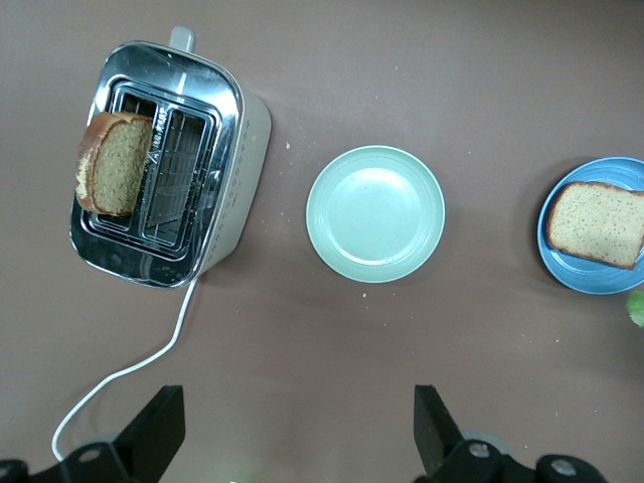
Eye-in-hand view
Query: When adding a border on one side to centre the toaster, which side is left without a border, left or right? Format: JSON
Result: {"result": "right"}
Query: If this photo were flipped top-to-bottom, on which side of centre would the toaster be: left or right? Format: JSON
Result: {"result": "left"}
